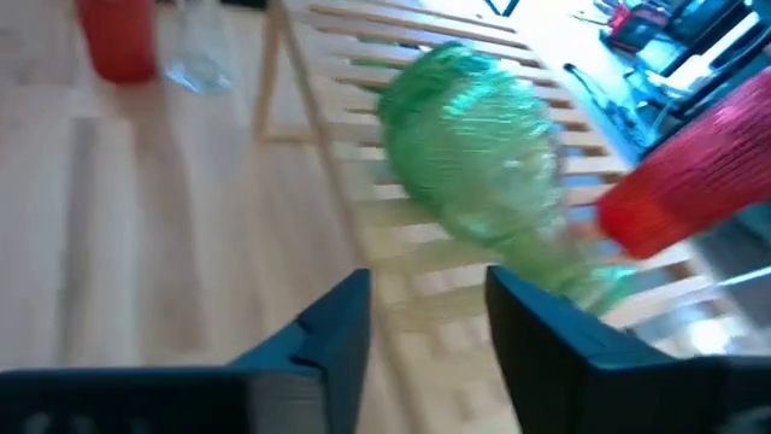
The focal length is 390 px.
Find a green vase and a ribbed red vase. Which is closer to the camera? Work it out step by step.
Green vase: pixel (472, 150), depth ≈ 14.6 cm
Ribbed red vase: pixel (702, 176), depth ≈ 21.1 cm
Comparison: 14.6 < 21.1
Answer: green vase
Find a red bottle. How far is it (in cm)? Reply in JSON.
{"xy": [116, 19], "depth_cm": 34.3}
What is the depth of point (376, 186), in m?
0.20
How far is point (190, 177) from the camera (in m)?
0.36
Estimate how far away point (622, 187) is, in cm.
25.2
